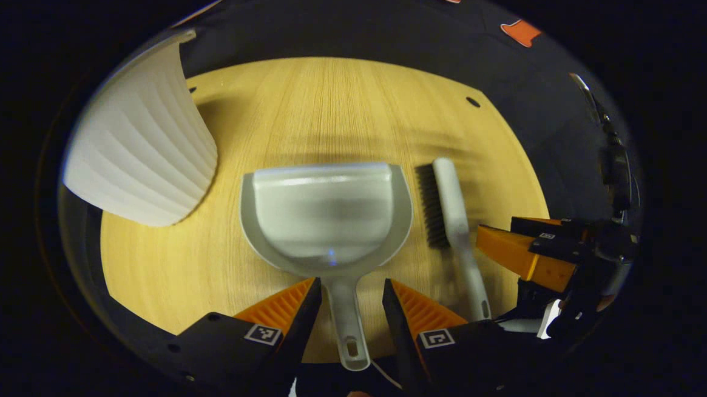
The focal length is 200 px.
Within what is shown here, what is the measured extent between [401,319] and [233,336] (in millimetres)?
87

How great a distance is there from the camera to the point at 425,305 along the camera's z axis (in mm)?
97

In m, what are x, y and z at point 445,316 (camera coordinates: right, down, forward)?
(0.053, 0.076, 0.083)

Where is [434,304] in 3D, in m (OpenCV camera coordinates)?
(0.051, 0.074, 0.096)

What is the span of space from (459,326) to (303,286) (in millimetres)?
105

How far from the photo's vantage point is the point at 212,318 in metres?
0.061

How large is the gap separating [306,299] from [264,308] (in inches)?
1.15

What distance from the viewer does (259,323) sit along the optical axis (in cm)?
7.3

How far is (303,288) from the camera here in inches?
4.69

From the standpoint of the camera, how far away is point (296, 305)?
0.321ft

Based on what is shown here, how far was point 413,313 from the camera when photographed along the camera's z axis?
89mm

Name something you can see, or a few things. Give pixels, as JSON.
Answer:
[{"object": "grey dustpan", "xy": [327, 213]}, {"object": "small broom", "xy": [455, 226]}, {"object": "ribbed white garbage bin", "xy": [142, 151]}]

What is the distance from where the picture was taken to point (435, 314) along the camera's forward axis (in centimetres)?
8.5

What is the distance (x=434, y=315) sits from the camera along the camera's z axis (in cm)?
8.5
